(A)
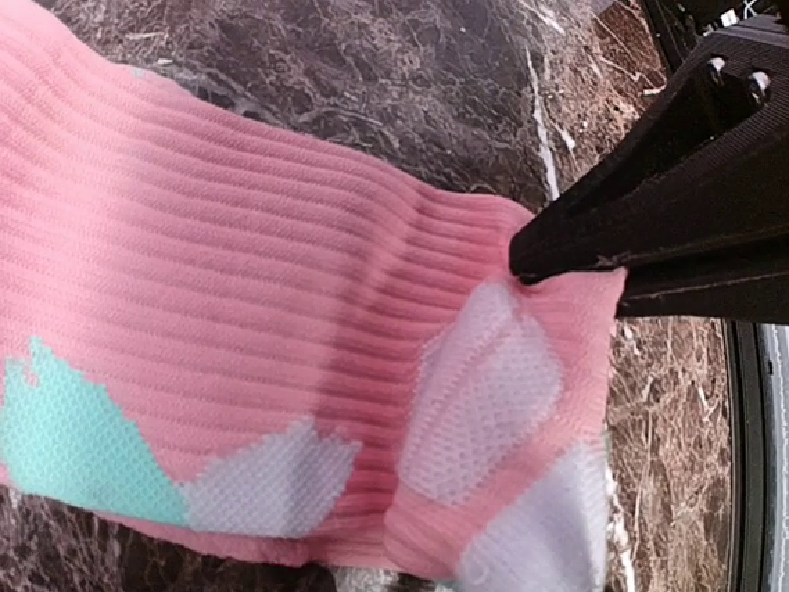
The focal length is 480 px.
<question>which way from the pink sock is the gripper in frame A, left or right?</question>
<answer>right</answer>
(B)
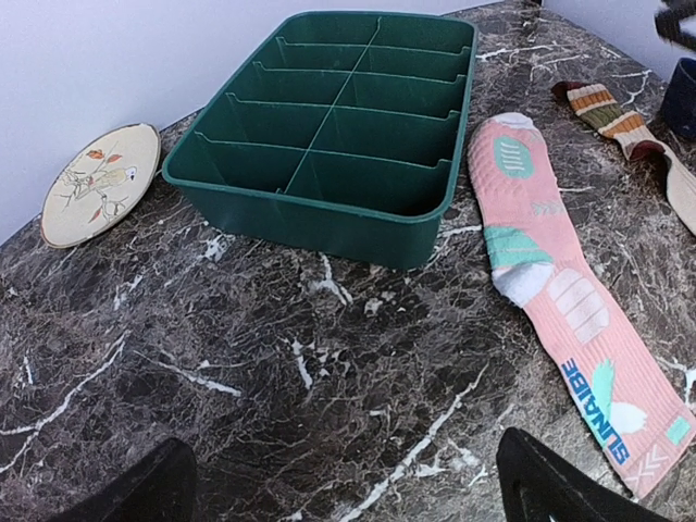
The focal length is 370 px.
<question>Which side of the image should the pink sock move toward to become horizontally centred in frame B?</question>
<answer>left</answer>
